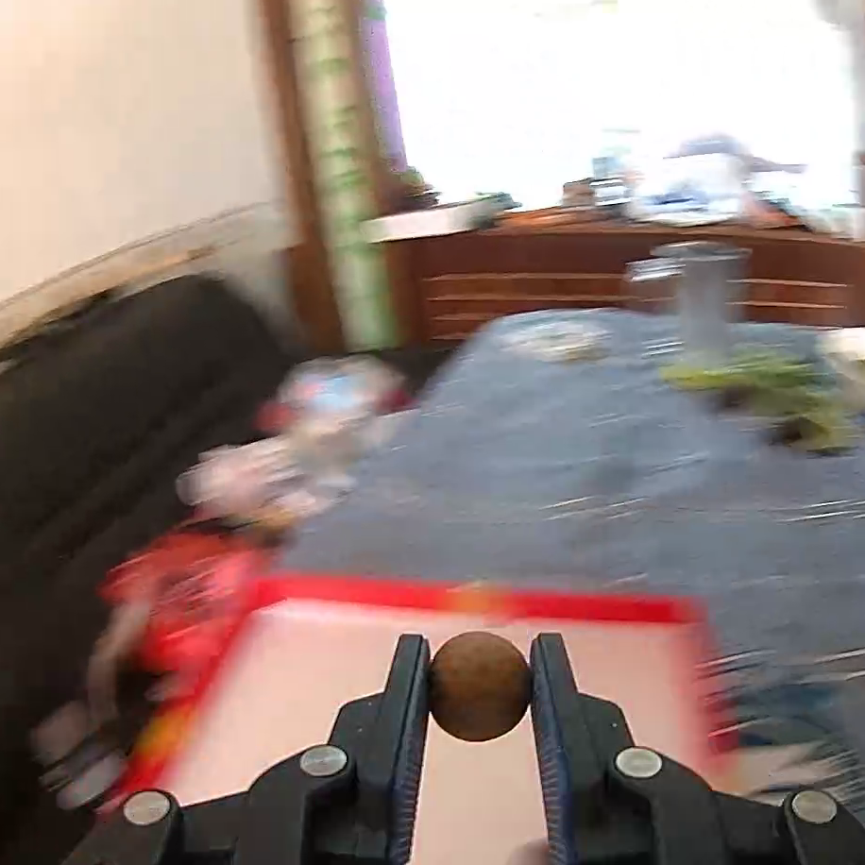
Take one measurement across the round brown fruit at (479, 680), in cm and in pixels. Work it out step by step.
Real size ≈ 2.4 cm
Opposite edges: (477, 743), (482, 631)
Size in the image = √((482 - 477)² + (743 - 631)²) = 112 px
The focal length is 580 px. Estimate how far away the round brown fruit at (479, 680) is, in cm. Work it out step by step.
Distance from the camera = focal length × real size / size in the image = 580 × 2.4 / 112 = 12.4 cm
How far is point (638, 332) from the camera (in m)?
0.735
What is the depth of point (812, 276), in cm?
105.2
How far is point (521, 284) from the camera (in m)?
1.271
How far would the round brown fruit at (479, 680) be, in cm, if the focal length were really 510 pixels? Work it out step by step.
Distance from the camera = focal length × real size / size in the image = 510 × 2.4 / 112 = 10.9 cm
